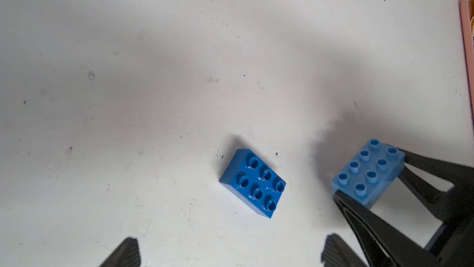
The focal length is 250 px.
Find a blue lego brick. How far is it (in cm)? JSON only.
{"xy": [248, 179], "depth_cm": 19.2}
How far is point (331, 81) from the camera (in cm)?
28.8
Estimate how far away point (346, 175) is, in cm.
21.6
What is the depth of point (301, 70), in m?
0.268
